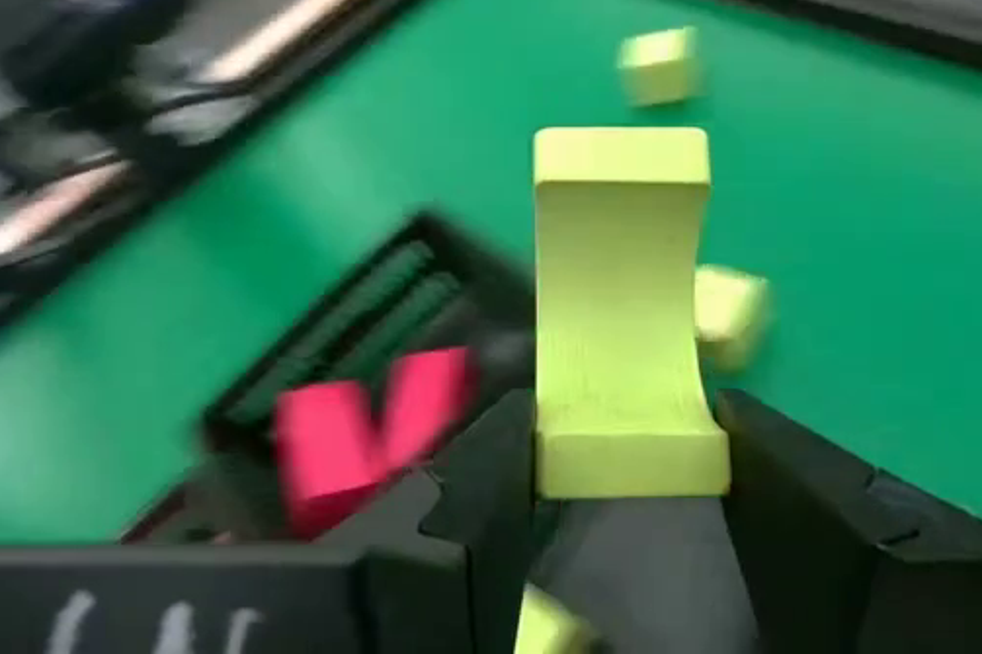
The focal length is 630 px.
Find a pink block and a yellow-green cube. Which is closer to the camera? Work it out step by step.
Pink block: at (334, 471), depth ≈ 25.5 cm
Yellow-green cube: at (656, 55), depth ≈ 35.4 cm
Depths: 25.5 < 35.4
Closer to the camera: pink block
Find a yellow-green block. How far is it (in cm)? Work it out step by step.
Location: (629, 436)
Edge pixels: (630, 129), (633, 494)
Apparent size = √((633 - 630)² + (494 - 129)²) = 365 px
Real size ≈ 5.8 cm
Distance = focal length × real size / apparent size = 630 × 5.8 / 365 = 10.0 cm
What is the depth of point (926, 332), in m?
0.246
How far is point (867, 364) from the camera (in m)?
0.247
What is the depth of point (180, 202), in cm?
50.0
